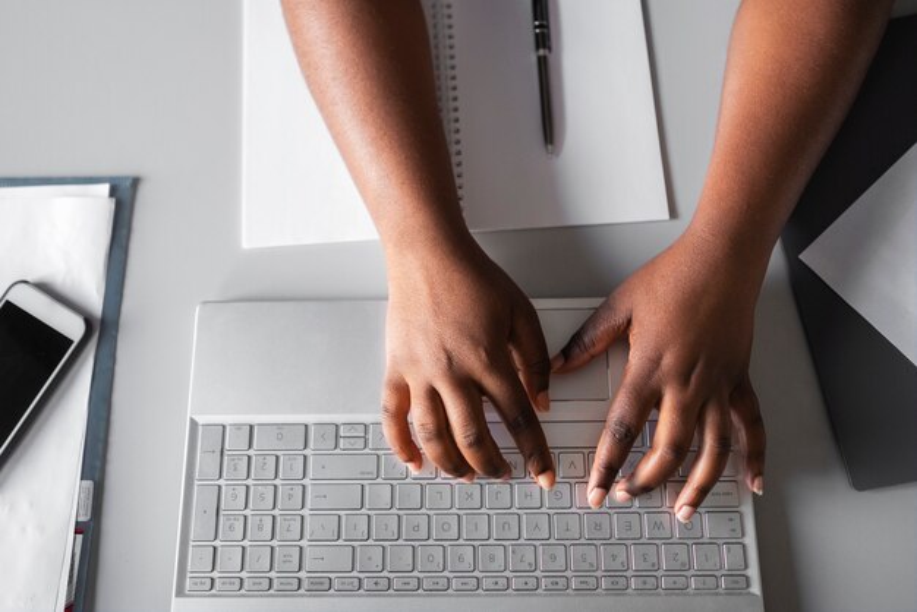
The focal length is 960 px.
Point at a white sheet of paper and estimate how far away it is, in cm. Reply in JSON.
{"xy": [876, 254], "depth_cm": 61.7}
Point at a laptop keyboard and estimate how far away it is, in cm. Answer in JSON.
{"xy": [440, 523], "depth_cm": 58.6}
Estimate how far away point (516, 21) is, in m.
0.686
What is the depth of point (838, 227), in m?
0.626
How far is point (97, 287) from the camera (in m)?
0.643
